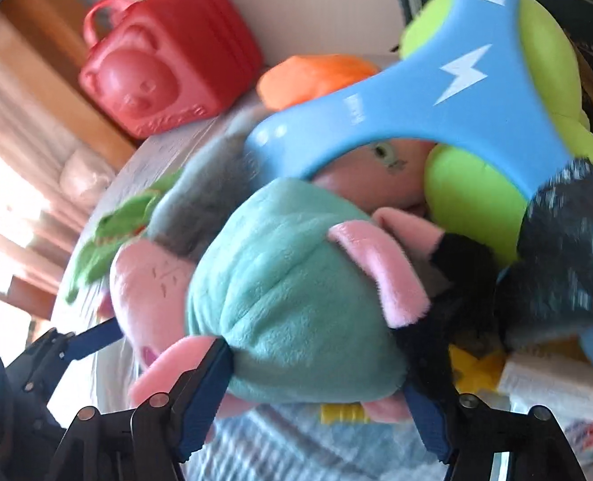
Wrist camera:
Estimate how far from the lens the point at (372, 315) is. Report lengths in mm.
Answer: 87
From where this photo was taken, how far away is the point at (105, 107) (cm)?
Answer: 36.6
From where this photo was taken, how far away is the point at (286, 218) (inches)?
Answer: 4.0
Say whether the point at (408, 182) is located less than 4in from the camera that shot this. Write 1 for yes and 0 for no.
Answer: 0
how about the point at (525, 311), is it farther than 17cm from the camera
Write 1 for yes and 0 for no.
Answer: 0
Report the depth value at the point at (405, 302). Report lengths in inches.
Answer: 3.1
